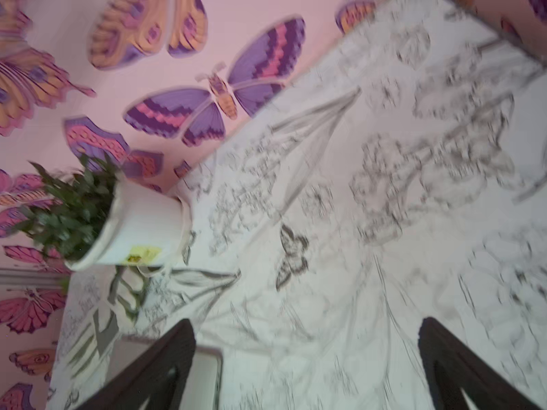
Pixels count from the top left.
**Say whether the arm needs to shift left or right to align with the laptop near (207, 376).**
Left

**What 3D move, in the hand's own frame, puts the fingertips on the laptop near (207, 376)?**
151 millimetres to the left, 285 millimetres down, 136 millimetres forward

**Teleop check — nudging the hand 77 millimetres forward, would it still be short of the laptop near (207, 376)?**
Yes

